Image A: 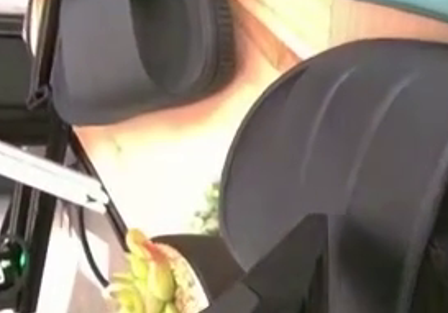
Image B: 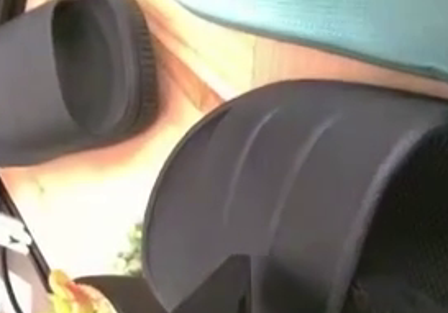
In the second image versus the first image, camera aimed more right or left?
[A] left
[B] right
B
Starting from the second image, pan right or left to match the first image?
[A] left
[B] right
A
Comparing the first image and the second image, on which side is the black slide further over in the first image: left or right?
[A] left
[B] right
B
